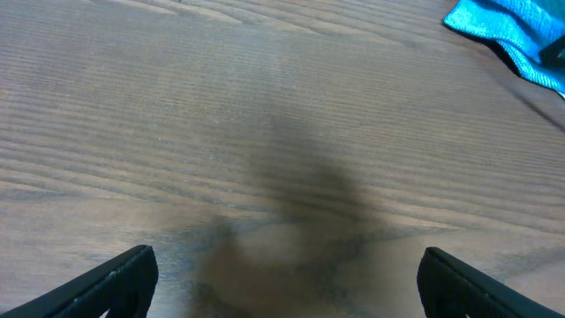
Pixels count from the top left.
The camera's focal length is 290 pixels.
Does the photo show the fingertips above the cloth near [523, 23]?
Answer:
No.
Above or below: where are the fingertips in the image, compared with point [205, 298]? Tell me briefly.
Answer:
In the image, the fingertips are above point [205, 298].
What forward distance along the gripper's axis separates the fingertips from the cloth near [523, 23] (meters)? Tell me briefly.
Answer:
About 0.246 meters along the axis.
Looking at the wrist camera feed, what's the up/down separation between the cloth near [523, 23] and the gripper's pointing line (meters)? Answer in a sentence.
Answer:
You need 0.069 meters up.
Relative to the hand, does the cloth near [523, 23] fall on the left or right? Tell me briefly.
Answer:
My answer: right.
